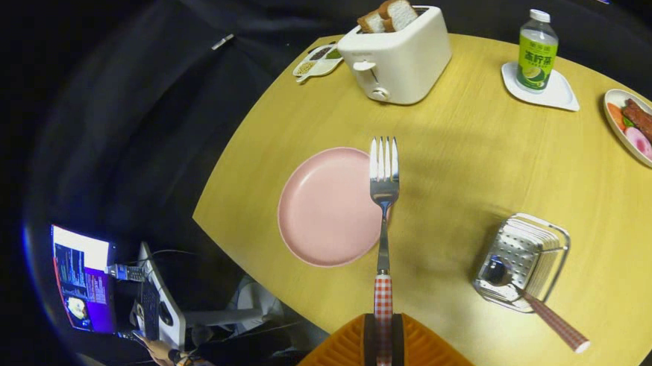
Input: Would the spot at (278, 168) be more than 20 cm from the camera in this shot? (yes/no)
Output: yes
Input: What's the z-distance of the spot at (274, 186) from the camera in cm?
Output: 48.0
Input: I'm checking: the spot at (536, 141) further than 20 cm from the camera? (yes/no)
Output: yes
